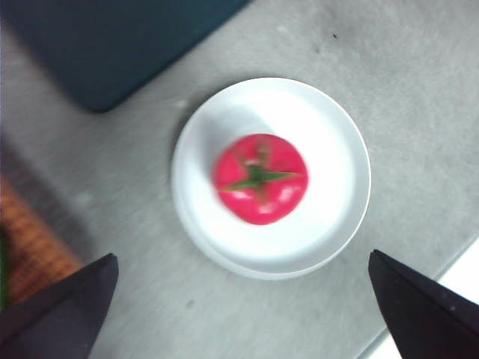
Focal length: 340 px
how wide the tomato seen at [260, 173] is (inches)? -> I'd estimate 3.0 inches.
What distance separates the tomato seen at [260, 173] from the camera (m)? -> Somewhere near 0.279 meters.
